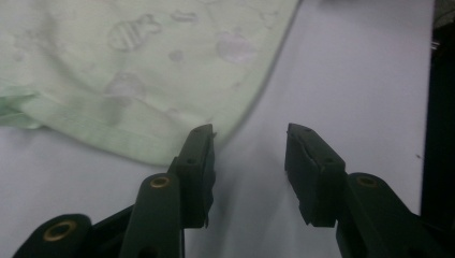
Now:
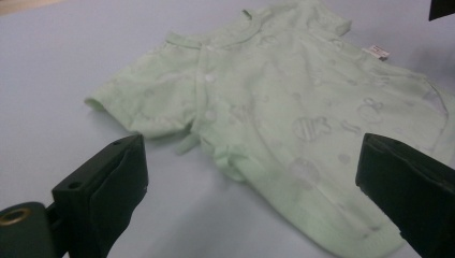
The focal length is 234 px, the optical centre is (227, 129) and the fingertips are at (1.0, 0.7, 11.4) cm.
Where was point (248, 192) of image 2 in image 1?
[58, 137]
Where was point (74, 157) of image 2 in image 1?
out of view
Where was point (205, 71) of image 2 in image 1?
out of view
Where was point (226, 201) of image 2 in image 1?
[28, 157]
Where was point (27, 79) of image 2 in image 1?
out of view
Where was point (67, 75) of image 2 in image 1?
out of view
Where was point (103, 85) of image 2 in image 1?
out of view
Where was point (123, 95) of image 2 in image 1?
out of view
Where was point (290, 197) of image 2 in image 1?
[103, 123]
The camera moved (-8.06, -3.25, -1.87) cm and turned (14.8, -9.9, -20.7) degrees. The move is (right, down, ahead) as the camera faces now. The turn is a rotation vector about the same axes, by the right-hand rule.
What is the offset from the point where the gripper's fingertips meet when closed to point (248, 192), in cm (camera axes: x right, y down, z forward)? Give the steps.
Same point in image 1: (58, 137)
Lens distortion: small
Corrected for the turn = (58, 137) rotated by (-14.8, 9.9, 20.7) degrees = (108, 145)
Parallax in x = 108 − 248 = -140 px
Pixels from centre = 108 − 227 = -119 px
Depth = (focal length × move right − pixels from centre × move ahead) / parallax = (234 × (-8.06) − (-119) × (-1.87)) / (-140) = (-1886.04 − 222.53) / (-140) = -2108.57 / (-140) = 15.1 cm
Right of the camera = (x − centre x) × depth / focal length = (248 − 227) × 15.1 / 234 = 1.4 cm
Down from the camera = (y − centre y) × depth / focal length = (192 − 129) × 15.1 / 234 = 4.1 cm
Offset = (right, down, depth) − fingertips = (1.4, 4.1, 15.1) − (1.0, 0.7, 11.4) = (0.4, 3.4, 3.7) cm
Would closing now pinch that exact spot? no
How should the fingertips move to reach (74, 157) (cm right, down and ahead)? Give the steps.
Same point in image 1: out of view, so can't triangulate
Depth by eye ≈ 15.6 cm
Right of the camera = (x − centre x) × depth / focal length = (74 − 227) × 15.6 / 234 = -10.2 cm
Down from the camera = (y − centre y) × depth / focal length = (157 − 129) × 15.6 / 234 = 1.9 cm
Offset = (right, down, depth) − fingertips = (-10.2, 1.9, 15.6) − (1.0, 0.7, 11.4) = (-11.2, 1.2, 4.2) cm
Would closing now pinch that exact spot? no
